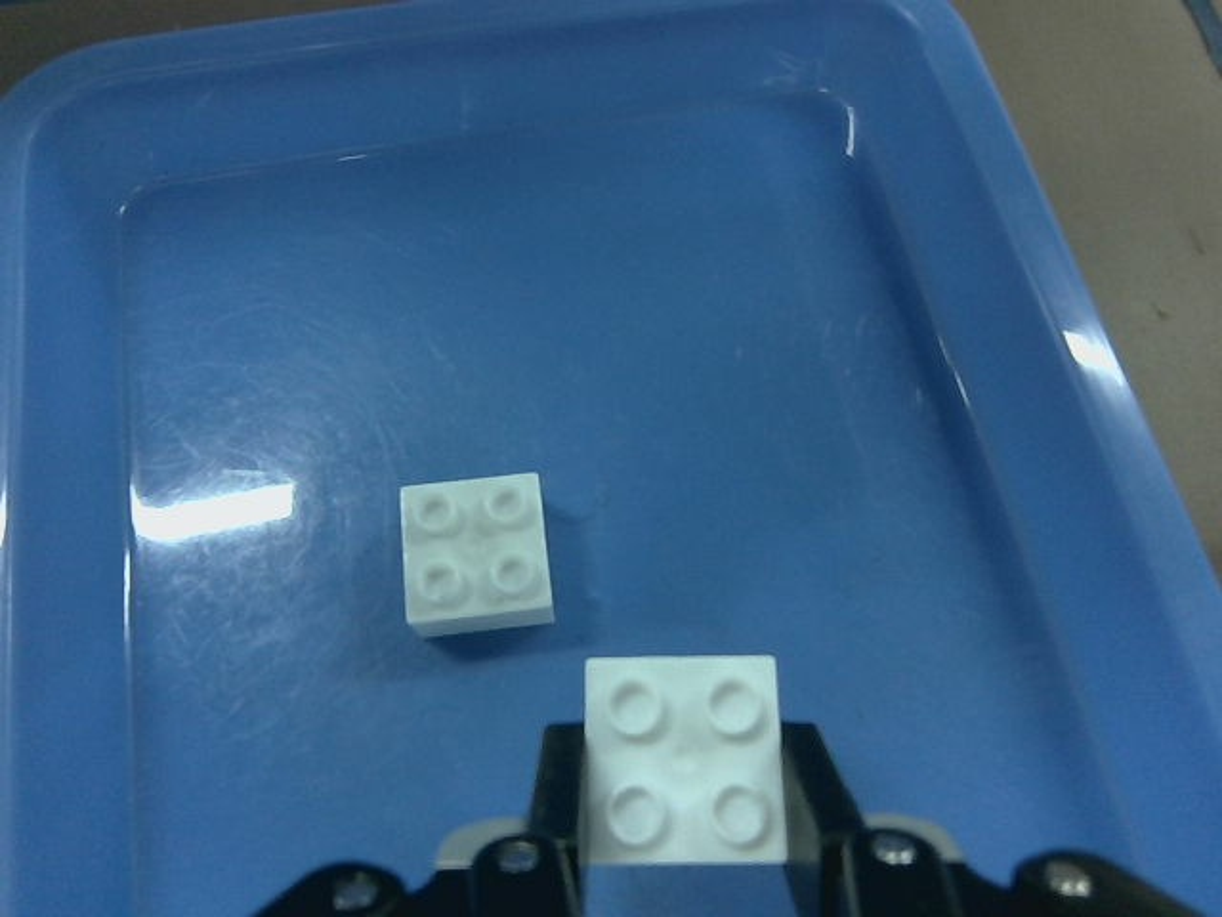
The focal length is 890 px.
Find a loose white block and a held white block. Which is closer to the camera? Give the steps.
Loose white block: at (478, 553), depth ≈ 19.9 cm
Held white block: at (682, 761), depth ≈ 14.4 cm
Depths: 14.4 < 19.9
Closer: held white block
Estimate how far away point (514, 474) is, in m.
0.21
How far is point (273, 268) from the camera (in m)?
0.25
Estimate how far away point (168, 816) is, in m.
0.20
